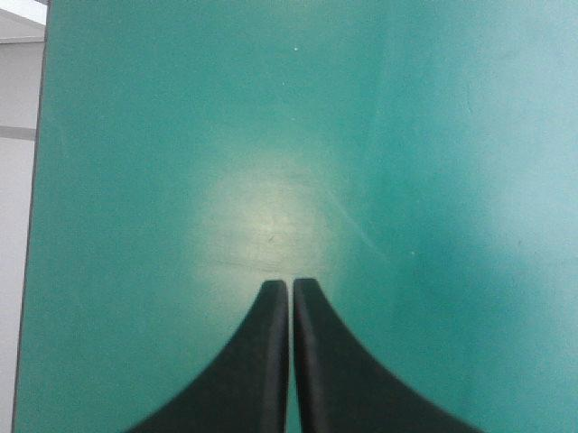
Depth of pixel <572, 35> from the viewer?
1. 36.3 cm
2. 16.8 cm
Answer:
2. 16.8 cm
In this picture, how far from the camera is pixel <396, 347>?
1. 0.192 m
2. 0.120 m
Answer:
1. 0.192 m
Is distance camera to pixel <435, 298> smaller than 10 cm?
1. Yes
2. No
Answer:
2. No
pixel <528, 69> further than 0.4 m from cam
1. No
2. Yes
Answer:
1. No
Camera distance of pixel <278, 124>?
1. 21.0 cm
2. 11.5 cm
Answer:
1. 21.0 cm
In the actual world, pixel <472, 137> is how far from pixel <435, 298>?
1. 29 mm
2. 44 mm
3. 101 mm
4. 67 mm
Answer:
4. 67 mm
